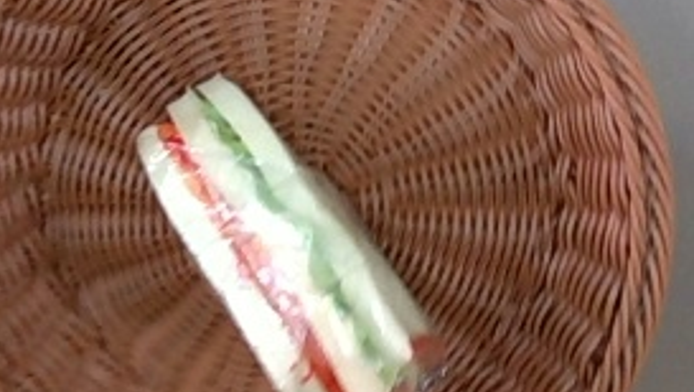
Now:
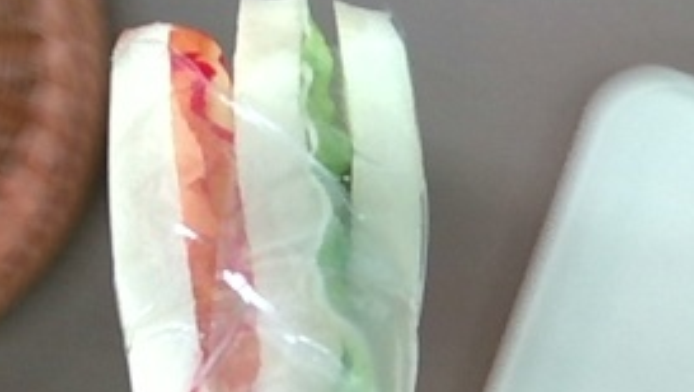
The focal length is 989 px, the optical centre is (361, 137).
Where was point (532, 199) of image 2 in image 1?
out of view
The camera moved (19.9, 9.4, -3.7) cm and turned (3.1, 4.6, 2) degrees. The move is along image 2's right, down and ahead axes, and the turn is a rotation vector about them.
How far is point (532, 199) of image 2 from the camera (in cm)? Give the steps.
Match in image 1: out of view, so can't triangulate
Depth ≈ 48.7 cm
